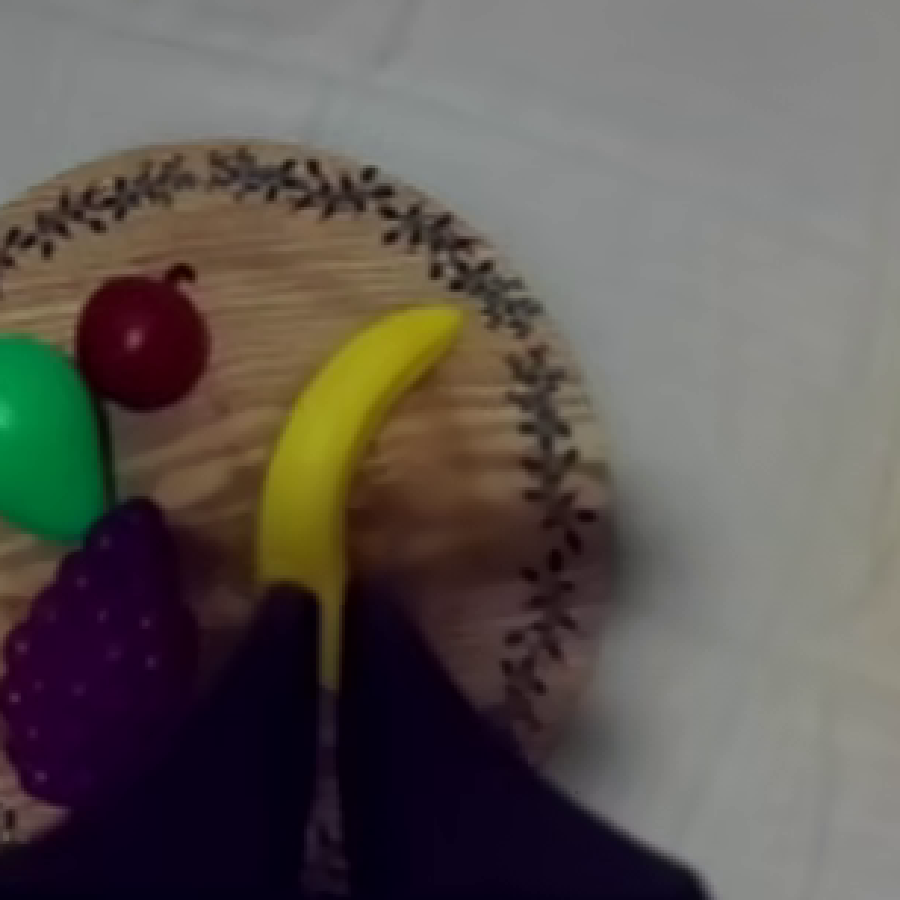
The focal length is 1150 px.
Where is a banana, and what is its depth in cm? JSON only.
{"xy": [385, 358], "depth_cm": 39.5}
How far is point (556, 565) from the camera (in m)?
0.40
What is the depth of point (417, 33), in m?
0.47
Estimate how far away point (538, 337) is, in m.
0.42
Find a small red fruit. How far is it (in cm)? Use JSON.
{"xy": [143, 331], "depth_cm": 39.7}
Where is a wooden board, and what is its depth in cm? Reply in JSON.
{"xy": [314, 243], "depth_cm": 43.8}
